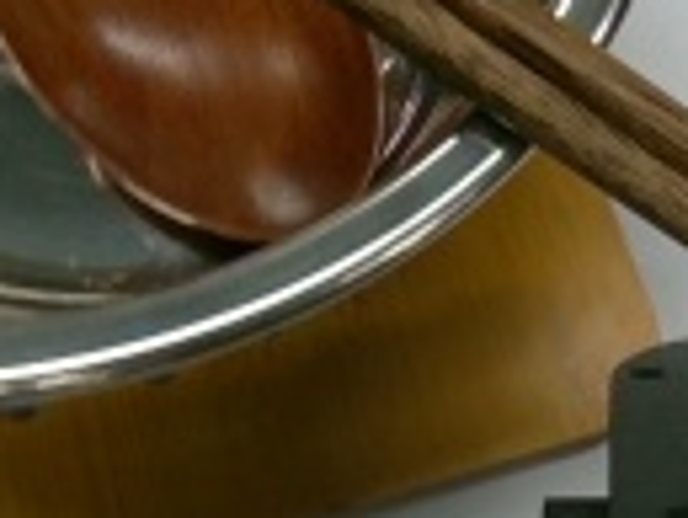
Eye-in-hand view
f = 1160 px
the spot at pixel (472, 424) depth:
0.148 meters.
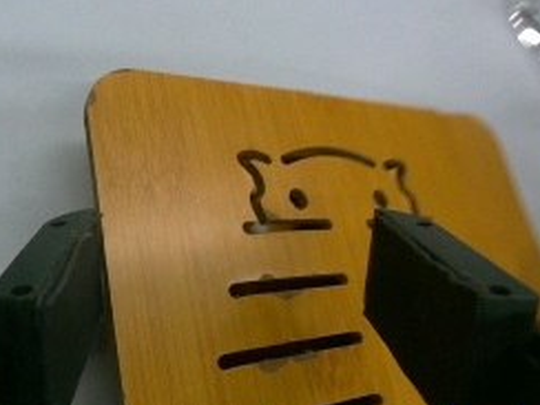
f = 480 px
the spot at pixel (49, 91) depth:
0.132 meters.
